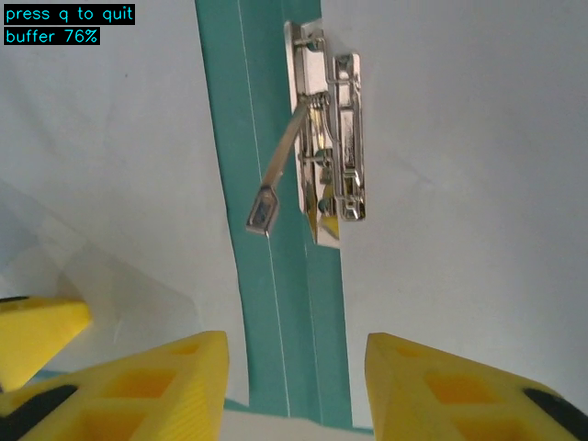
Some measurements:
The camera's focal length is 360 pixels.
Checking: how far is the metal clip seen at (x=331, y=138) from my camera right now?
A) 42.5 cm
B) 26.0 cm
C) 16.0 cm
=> C)
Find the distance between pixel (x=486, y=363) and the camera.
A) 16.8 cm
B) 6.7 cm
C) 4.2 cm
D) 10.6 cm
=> A)
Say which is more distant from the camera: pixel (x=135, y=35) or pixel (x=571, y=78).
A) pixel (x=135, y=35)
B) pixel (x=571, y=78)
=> A)
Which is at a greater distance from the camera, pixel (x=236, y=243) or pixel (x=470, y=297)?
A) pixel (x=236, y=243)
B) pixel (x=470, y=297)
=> A)
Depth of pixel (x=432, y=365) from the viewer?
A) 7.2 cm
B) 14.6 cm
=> A)
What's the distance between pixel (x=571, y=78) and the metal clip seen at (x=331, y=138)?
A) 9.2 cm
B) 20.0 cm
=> A)
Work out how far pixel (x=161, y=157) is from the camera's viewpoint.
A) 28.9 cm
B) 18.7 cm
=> B)
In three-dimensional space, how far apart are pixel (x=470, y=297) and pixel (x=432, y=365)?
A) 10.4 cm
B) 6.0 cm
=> A)
